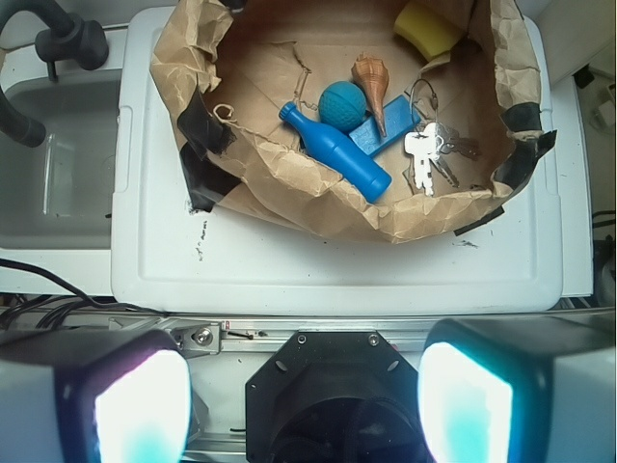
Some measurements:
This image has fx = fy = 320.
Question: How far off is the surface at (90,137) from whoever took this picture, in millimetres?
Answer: 290 mm

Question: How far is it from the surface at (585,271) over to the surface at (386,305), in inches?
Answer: 7.3 in

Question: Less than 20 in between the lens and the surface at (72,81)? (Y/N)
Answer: Y

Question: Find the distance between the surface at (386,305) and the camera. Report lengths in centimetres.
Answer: 25.6 cm

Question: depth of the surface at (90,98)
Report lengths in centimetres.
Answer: 28.9 cm

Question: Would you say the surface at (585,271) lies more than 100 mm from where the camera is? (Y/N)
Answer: Y

